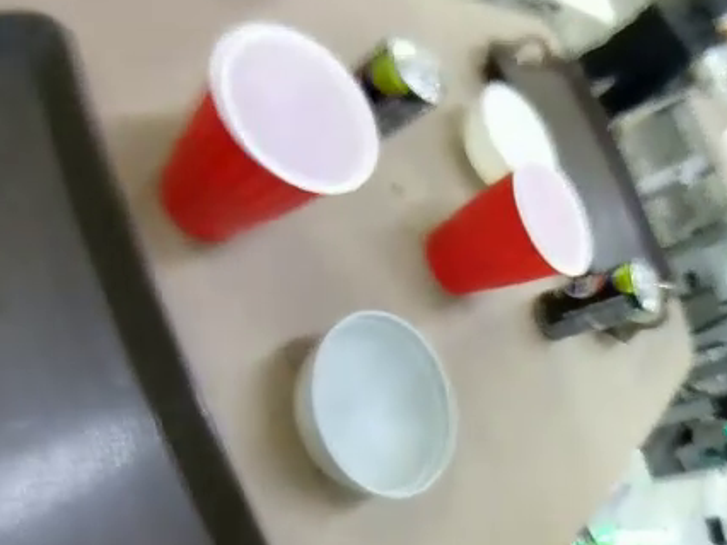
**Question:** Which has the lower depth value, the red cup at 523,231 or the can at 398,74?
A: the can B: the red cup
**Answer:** A

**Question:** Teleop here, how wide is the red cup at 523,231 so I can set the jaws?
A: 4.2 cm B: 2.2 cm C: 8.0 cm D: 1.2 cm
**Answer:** C

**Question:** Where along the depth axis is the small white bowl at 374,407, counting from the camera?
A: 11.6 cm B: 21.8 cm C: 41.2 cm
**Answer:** C

